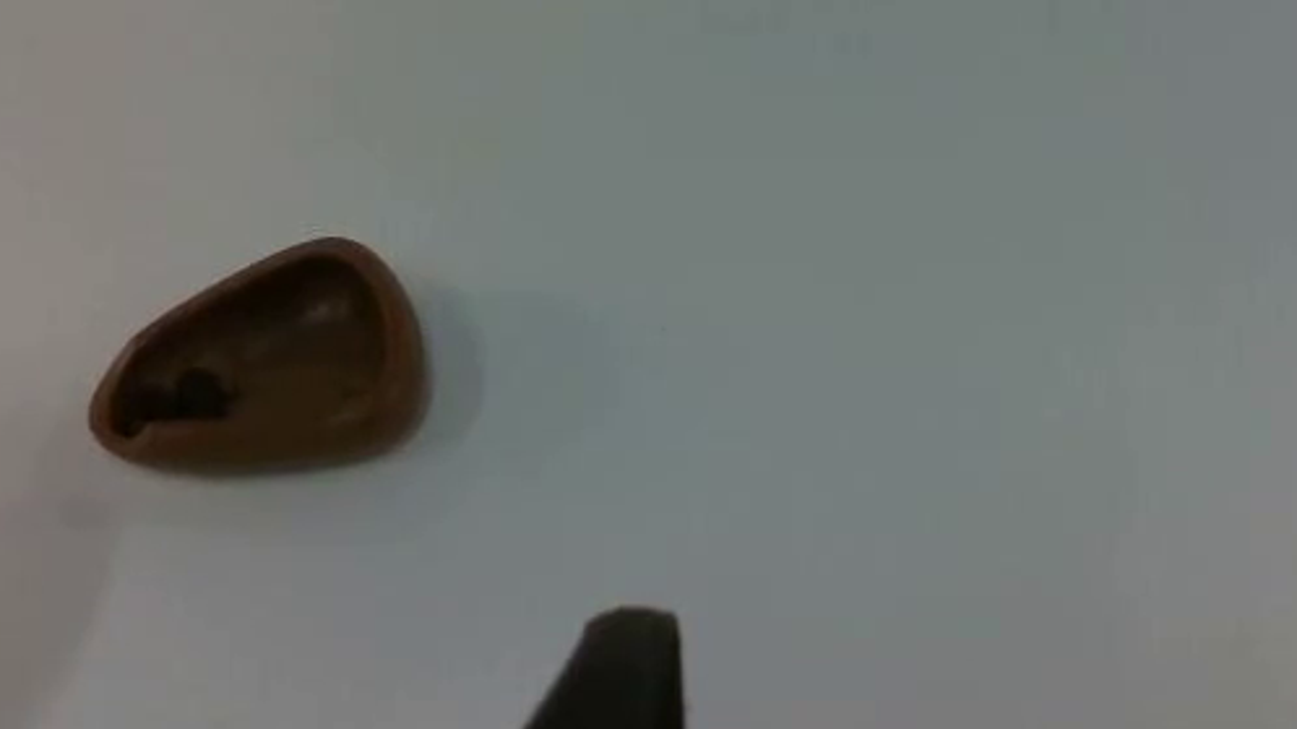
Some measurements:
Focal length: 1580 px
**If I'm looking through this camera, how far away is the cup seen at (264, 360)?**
47.8 cm

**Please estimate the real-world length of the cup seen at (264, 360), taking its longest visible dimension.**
9.5 cm

